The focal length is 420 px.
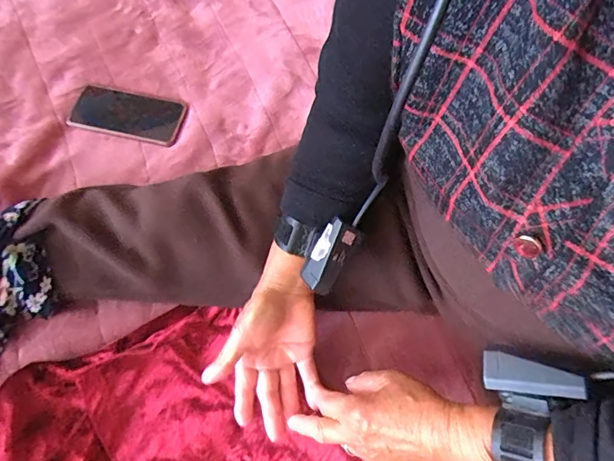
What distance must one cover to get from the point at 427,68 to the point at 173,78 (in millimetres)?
538

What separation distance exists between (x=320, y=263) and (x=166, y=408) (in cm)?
26.2

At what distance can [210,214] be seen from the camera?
0.456 meters

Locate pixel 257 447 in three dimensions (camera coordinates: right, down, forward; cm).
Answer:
(-5.5, 24.0, 45.8)

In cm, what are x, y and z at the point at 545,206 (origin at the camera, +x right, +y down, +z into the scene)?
(13.4, -1.3, 23.3)

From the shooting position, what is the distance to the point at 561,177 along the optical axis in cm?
22.8

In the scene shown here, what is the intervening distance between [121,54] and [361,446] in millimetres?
674

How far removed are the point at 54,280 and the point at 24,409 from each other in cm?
14.0

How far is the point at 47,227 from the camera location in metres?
0.457

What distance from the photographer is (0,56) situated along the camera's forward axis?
690 millimetres

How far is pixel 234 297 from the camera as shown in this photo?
1.626 feet

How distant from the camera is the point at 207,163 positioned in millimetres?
605

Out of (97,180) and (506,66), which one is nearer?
(506,66)

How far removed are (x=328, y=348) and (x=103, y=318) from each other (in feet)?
0.909

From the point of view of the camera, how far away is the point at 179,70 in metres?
0.664

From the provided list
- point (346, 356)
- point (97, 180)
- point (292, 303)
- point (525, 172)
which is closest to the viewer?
point (525, 172)

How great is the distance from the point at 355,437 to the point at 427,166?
0.781 ft

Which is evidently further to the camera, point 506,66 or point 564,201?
point 564,201

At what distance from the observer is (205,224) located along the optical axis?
457 millimetres

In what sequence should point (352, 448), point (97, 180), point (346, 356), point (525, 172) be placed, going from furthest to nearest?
point (97, 180), point (346, 356), point (352, 448), point (525, 172)

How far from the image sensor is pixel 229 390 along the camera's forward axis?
470 mm

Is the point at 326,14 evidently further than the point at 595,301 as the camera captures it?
Yes

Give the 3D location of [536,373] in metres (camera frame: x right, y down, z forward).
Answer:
(0.170, 0.106, 0.309)
